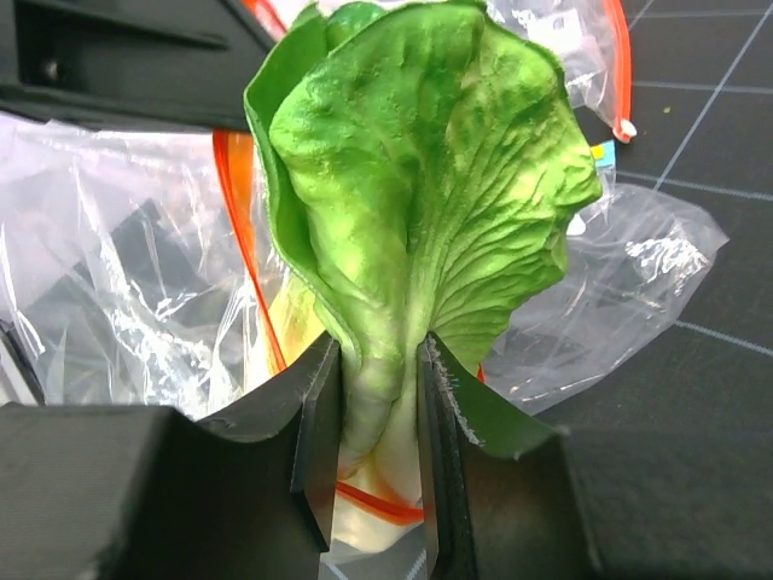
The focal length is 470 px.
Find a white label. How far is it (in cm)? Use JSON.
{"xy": [557, 30], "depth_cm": 46.8}
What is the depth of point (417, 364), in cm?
12.8
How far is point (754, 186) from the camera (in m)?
0.300
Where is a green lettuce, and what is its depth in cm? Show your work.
Pixel: (425, 151)
Opposite edges: (284, 259), (593, 165)
Apparent span = √((593 − 284)² + (259 − 165)²) = 323 px
Real span ≈ 8.6 cm
Depth = focal length × real span / apparent span = 470 × 8.6 / 323 = 12.5 cm
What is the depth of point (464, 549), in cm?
6.8
